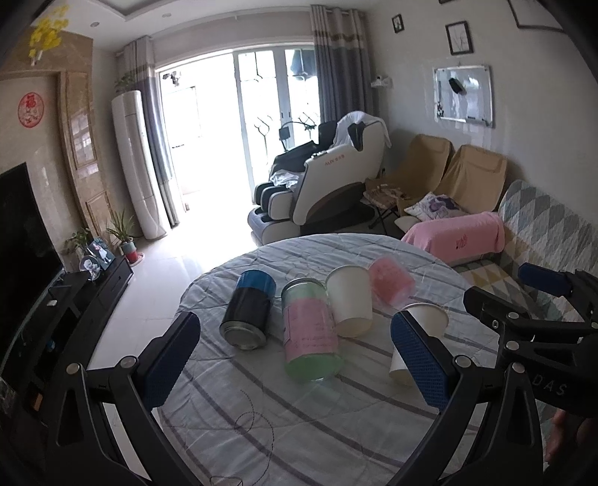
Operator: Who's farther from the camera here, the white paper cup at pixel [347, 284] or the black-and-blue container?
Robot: The white paper cup.
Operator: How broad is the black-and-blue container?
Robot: 2.2 inches.
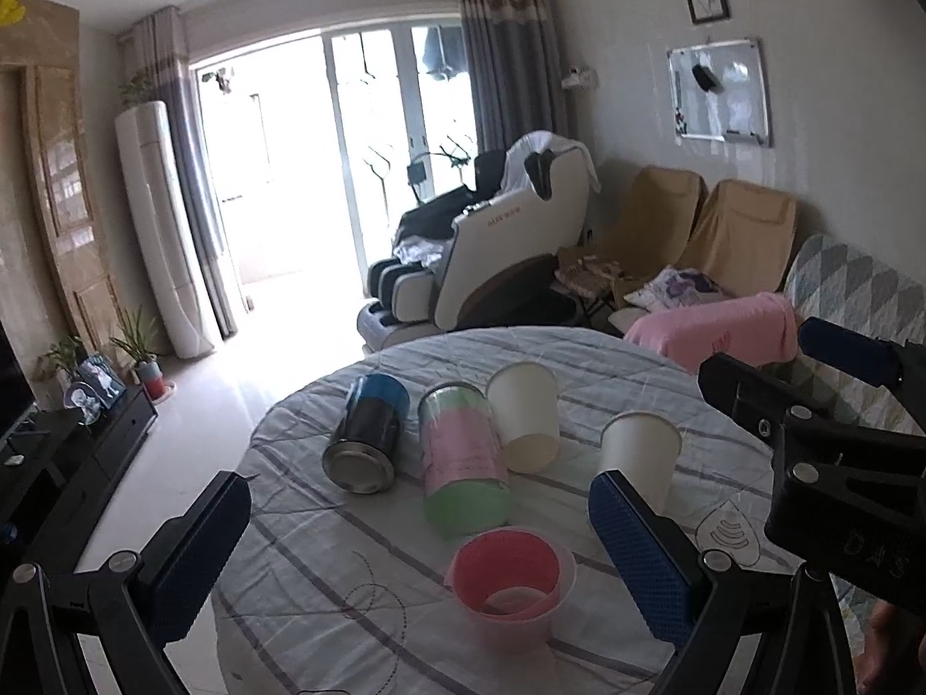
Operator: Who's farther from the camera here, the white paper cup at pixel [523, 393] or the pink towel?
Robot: The pink towel.
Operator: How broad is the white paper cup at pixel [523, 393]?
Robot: 2.3 inches.
